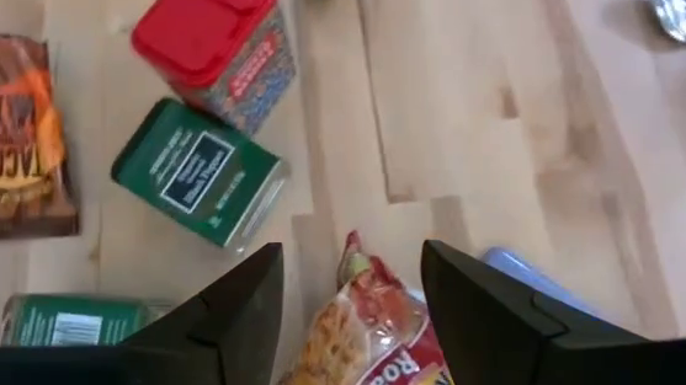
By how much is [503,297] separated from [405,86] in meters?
0.20

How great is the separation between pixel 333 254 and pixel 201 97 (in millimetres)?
111

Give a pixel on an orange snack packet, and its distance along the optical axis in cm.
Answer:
(355, 345), 17.8 cm

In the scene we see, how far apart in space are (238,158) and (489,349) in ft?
0.55

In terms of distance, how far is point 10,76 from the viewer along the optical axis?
231 millimetres

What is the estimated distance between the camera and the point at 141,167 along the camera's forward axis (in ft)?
0.71

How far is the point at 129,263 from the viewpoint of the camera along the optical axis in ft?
0.77

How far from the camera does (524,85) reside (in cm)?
25.6

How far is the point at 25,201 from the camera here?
237 millimetres

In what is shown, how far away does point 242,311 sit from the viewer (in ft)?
0.22

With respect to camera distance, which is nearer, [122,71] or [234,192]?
[234,192]

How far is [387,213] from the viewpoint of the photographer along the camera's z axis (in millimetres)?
239

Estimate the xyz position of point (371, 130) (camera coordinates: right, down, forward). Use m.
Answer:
(0.017, -0.038, 0.251)

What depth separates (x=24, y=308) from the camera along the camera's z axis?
7.40 inches

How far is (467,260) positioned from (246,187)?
141 millimetres

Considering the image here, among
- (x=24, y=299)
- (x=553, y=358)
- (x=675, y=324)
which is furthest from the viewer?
(x=675, y=324)

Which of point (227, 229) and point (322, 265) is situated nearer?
point (227, 229)

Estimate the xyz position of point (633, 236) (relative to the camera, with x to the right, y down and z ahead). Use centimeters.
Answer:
(16.5, 2.5, 23.3)
